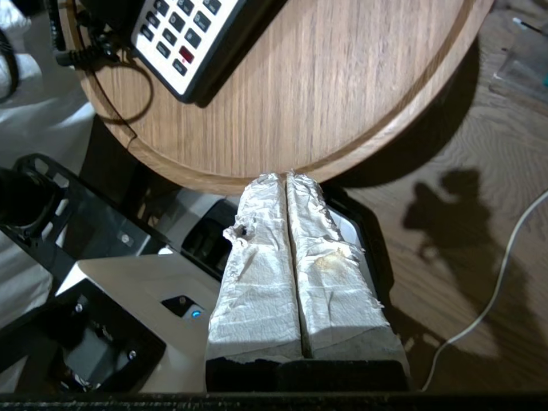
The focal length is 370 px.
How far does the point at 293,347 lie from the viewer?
71 millimetres

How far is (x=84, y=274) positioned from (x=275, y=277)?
27.2cm

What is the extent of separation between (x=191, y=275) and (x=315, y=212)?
41.4cm

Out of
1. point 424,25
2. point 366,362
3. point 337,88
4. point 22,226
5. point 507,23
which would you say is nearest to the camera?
point 366,362

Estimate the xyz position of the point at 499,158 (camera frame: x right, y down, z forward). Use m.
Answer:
(0.461, -0.095, 0.774)

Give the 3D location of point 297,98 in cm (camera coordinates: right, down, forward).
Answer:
(1.9, -9.0, 30.9)

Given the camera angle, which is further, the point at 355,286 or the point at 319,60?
the point at 319,60

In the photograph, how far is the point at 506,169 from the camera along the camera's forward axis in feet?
2.539

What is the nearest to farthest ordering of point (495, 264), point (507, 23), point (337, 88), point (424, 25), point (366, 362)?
point (366, 362) → point (424, 25) → point (337, 88) → point (507, 23) → point (495, 264)

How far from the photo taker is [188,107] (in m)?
0.349

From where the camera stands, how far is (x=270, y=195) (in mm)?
110

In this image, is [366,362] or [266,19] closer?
[366,362]

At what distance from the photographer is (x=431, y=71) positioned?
10.52 inches

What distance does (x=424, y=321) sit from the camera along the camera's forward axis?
2.976 ft

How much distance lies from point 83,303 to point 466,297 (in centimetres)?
83.5

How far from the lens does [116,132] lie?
0.378 meters

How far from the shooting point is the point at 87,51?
1.175 ft

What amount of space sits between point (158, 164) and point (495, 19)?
735 mm

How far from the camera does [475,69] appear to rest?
76.0 centimetres

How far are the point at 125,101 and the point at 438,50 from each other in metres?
0.293

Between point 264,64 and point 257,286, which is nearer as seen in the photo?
point 257,286

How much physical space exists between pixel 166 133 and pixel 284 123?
0.127 metres

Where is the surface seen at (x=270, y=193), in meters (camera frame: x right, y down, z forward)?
(-0.001, -0.004, 0.111)
